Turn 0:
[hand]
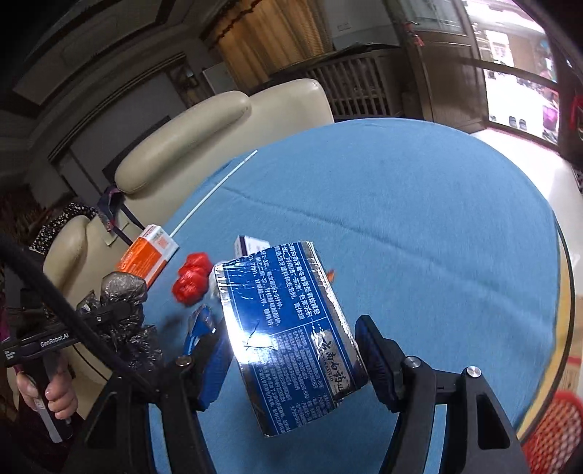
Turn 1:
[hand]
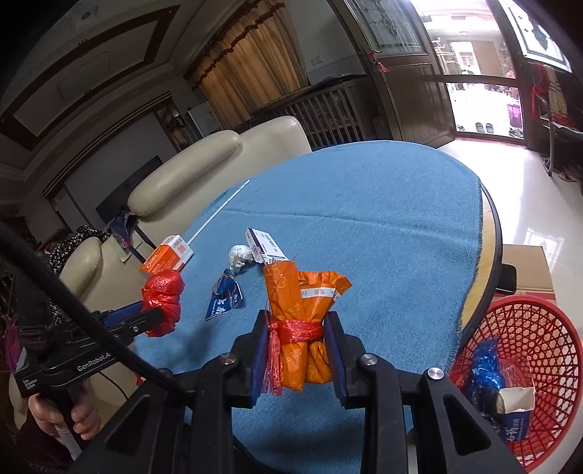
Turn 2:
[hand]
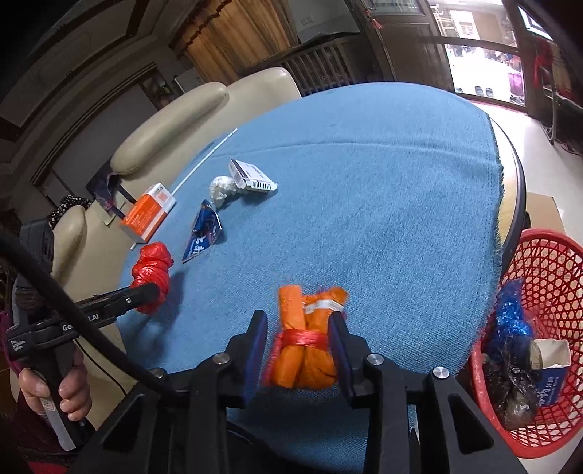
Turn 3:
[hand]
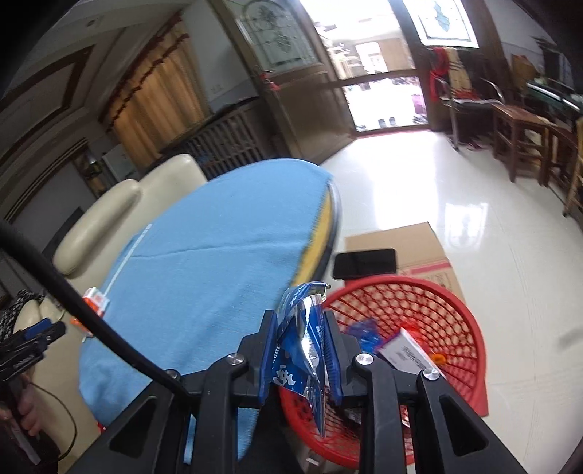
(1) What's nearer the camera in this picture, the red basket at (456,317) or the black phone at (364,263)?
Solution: The nearer one is the red basket.
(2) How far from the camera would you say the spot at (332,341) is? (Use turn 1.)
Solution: Approximately 9.1 cm.
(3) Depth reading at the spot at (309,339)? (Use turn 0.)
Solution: Looks like 10.4 cm.
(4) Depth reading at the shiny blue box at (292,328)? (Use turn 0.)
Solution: About 10.7 cm.
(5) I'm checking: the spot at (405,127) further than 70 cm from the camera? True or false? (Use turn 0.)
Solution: False
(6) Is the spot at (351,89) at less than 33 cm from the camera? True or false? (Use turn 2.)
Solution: False
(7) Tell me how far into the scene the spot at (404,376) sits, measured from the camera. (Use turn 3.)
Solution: Close to 6.9 cm.
